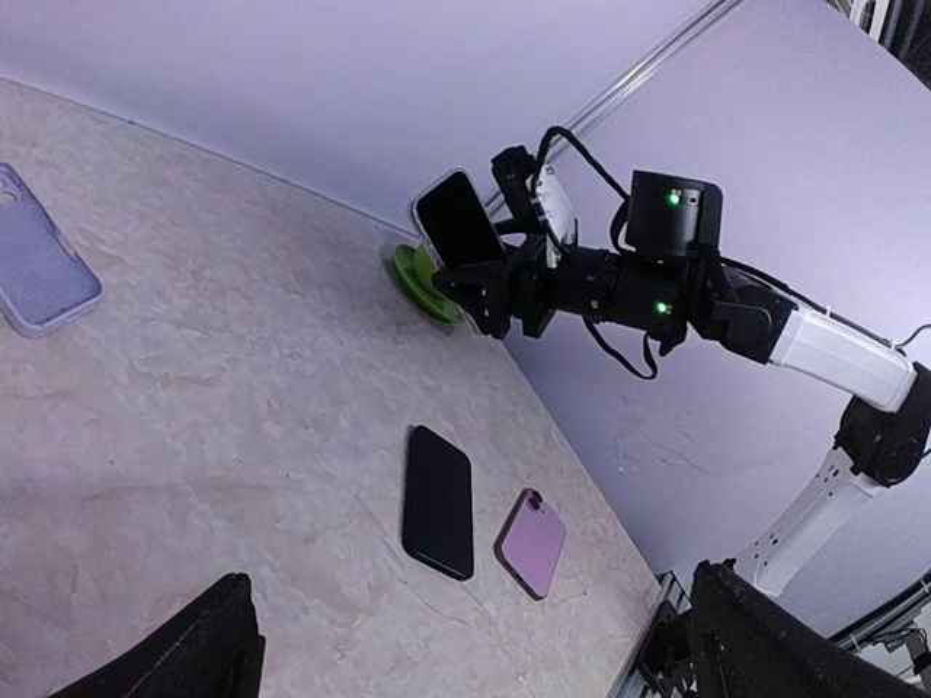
Measured sideways from the fingers, the position of the black phone near (451, 217) is 1.3 centimeters to the left.
The gap between the jaw tips and the lavender case near (50, 287) is about 32.0 centimeters.
The along-axis distance from the fingertips to the black phone near (451, 217) works out to 37.7 centimeters.
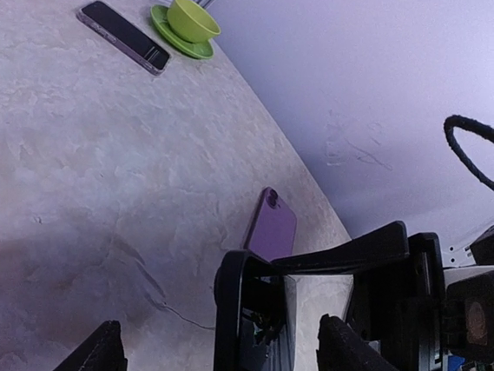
Measured sideways from the fingers, the position of the phone near (97, 16) is 16.2 centimeters to the left.
The gap between the jaw tips and the purple case near (271, 235) is about 29.7 centimeters.
The along-axis distance from the fingertips to the phone near (97, 16) works out to 35.7 centimeters.
